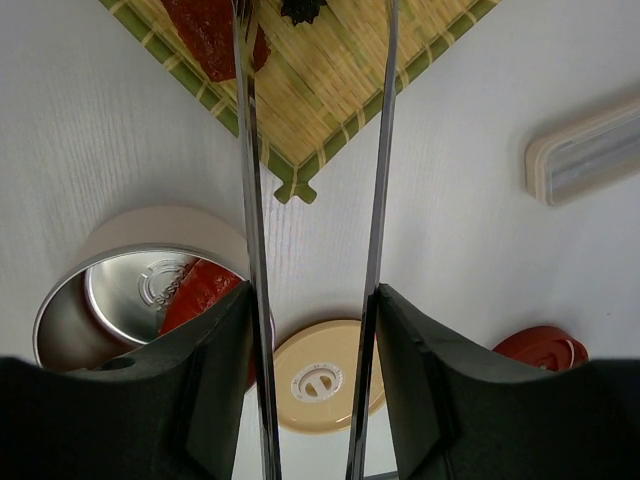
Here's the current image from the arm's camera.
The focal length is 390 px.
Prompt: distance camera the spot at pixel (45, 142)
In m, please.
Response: Somewhere near 0.199 m.

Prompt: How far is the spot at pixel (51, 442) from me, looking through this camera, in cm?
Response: About 4.1 cm from the camera.

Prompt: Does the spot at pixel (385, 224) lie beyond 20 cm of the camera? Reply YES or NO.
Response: YES

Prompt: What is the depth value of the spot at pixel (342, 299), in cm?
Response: About 29.0 cm from the camera.

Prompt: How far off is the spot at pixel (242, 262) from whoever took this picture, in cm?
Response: 20.8 cm.

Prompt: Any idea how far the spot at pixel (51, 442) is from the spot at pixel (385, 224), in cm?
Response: Looks like 24.3 cm.

